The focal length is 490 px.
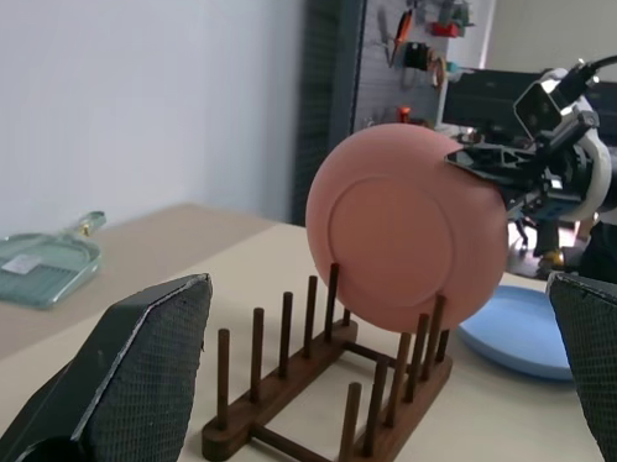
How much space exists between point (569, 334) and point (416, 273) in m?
0.298

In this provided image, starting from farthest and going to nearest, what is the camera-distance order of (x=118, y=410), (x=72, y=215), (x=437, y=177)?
1. (x=72, y=215)
2. (x=437, y=177)
3. (x=118, y=410)

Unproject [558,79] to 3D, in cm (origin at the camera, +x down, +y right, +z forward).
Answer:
(-12.5, 20.5, 39.3)

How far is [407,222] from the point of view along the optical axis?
380 millimetres

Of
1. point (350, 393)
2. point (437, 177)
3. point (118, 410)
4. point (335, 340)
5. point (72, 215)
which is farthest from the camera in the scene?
point (72, 215)

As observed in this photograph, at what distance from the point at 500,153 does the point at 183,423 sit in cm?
33.0

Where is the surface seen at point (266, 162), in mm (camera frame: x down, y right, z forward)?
(-161, -98, 1173)

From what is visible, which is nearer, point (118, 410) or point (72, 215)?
point (118, 410)

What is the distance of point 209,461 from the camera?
0.325 m

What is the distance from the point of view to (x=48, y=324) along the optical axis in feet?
1.594

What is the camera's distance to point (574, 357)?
0.089 meters

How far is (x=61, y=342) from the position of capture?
454mm

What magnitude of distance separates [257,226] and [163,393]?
0.768 m

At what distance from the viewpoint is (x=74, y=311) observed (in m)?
0.514

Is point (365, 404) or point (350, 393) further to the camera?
point (365, 404)

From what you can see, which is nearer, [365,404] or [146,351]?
[146,351]

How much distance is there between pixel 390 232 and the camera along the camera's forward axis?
391 millimetres

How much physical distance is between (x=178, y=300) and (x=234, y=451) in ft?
0.932

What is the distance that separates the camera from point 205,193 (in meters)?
0.986

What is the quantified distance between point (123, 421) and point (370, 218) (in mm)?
344

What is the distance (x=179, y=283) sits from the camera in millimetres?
92

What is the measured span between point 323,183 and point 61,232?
0.397 meters

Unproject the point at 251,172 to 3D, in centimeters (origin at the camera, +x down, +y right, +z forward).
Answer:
(-13.1, -12.7, 112.4)
